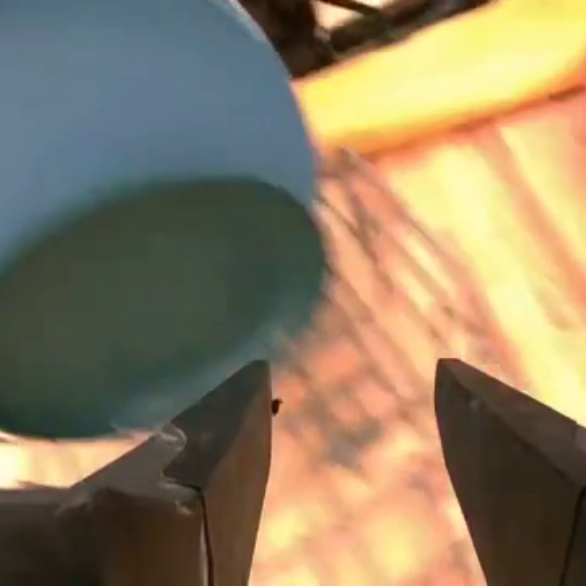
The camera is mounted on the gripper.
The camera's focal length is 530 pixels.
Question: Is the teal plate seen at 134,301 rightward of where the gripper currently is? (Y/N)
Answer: N

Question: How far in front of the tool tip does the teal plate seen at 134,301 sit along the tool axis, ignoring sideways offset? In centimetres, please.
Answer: The fingertips would come level with the teal plate seen at 134,301 after a forward move of 16.4 cm.

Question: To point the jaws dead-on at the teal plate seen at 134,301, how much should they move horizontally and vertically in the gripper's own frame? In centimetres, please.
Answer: The alignment correction needed for the teal plate seen at 134,301 in the gripper's frame is 10.3 cm to the left and 4.2 cm down.

